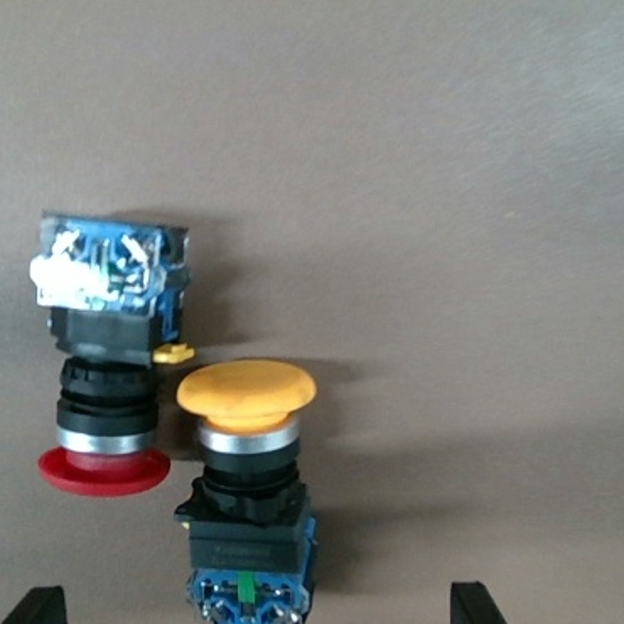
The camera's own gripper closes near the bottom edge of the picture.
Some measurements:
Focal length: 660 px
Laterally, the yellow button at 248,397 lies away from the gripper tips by 0.003 m left.
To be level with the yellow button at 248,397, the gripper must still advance 0.018 m.
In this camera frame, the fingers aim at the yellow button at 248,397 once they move up.
